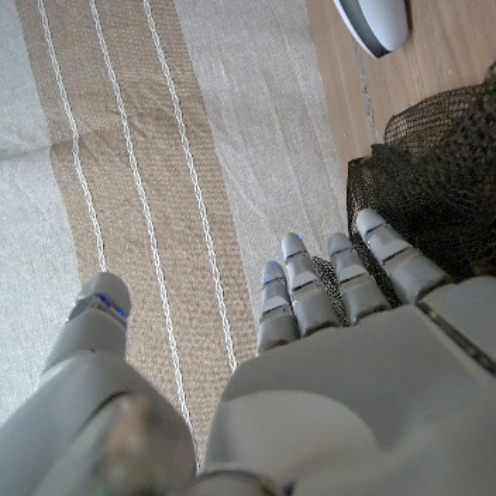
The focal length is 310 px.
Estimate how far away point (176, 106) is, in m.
0.62
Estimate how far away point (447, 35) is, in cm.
16.4
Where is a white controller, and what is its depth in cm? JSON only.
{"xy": [371, 14], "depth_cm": 19.3}
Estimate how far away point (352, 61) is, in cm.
35.2
